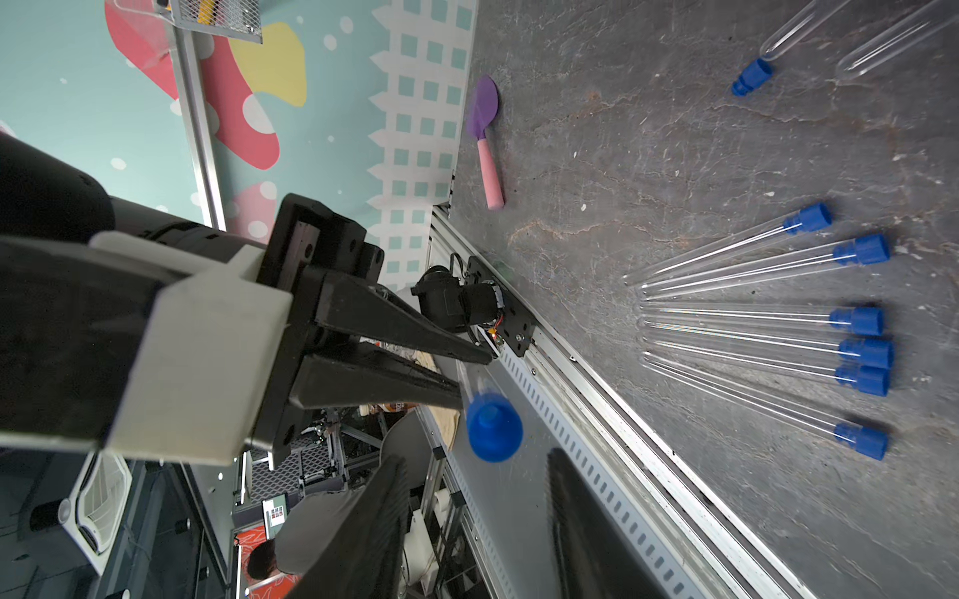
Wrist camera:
Q: Determine the left-right offset of the blue stopper at [757, 73] from the fingertips.
A: 19.4 cm to the right
Q: Approach-axis distance from fingertips to the tube at [810, 219], please.
A: approximately 14.8 cm
Q: Give the two-axis move, ignoring depth, that centers the gripper on the tube at [810, 219].
A: 21.3 cm to the right, then 3.0 cm up
Q: gripper pushed 11 cm where it points... still short of the blue stopper at [757, 73]? (yes/no)
A: yes
Q: In the wrist camera, up or down from the end effector centerline, how far is the blue stopper at [757, 73]?
A: 10.9 cm up
